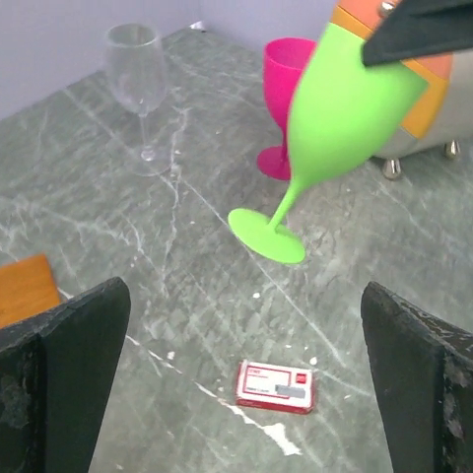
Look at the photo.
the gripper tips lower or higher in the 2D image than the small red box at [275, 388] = higher
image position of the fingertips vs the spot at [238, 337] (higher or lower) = higher
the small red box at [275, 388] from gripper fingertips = 26.9 centimeters
